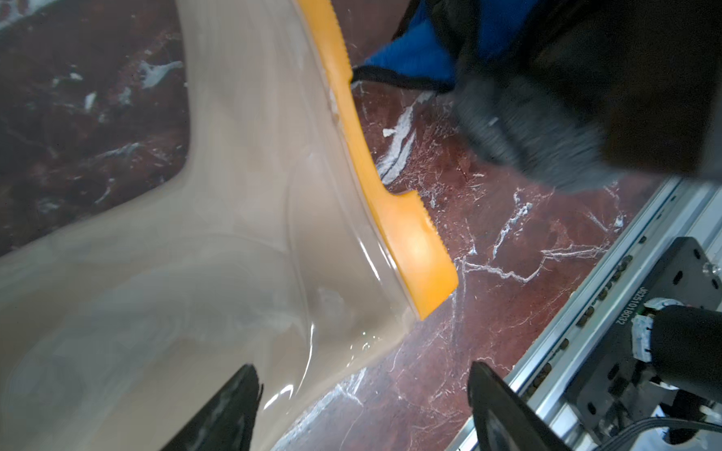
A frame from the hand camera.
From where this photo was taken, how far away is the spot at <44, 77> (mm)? 150 millimeters
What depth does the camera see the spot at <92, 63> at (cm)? 15.6 centimeters
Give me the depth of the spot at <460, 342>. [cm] 20.7 centimeters
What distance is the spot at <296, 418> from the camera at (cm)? 17.6 centimeters
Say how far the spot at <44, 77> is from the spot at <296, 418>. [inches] 9.3 inches
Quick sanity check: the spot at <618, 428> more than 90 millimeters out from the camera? yes
